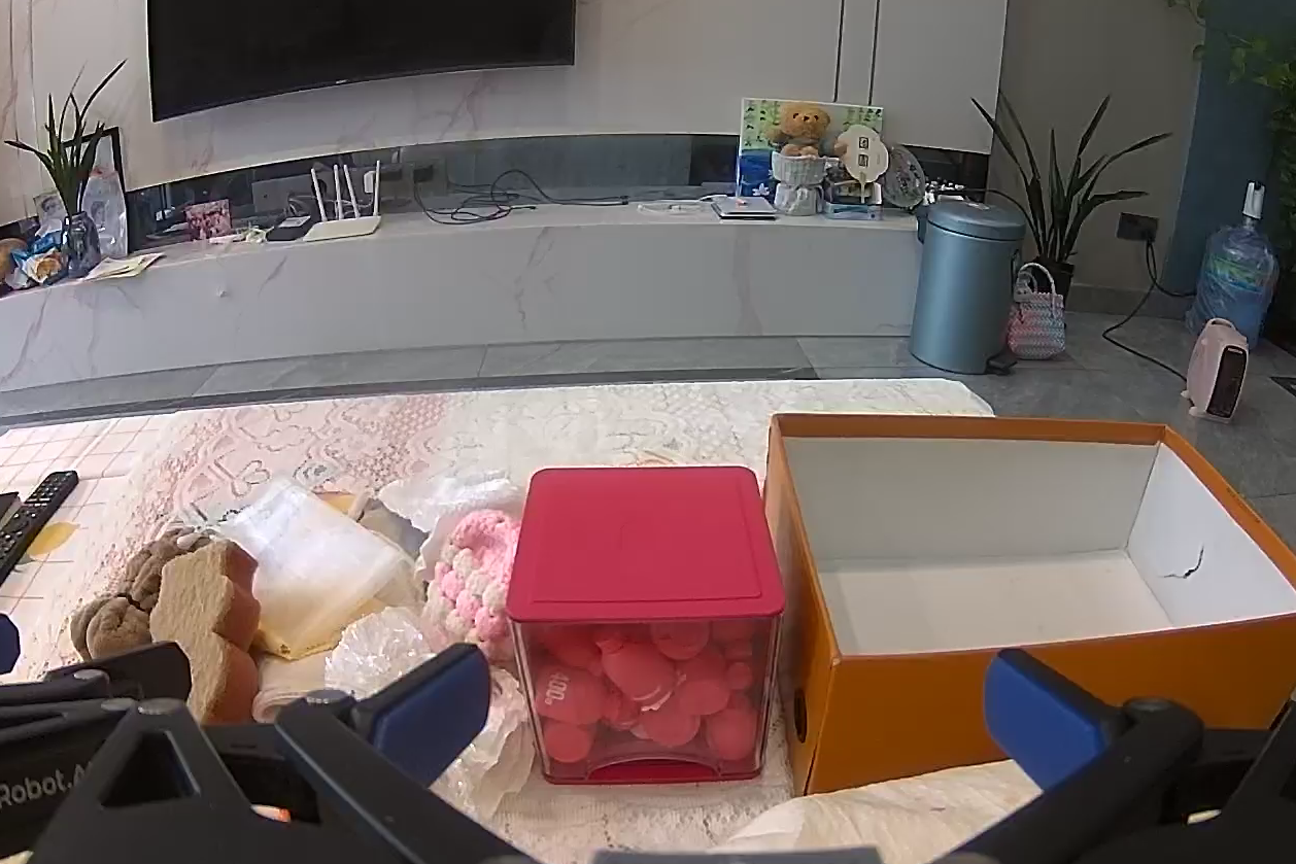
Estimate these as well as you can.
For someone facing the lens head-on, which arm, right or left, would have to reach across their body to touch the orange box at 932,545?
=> Right.
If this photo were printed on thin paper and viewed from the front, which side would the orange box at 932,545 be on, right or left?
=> Right.
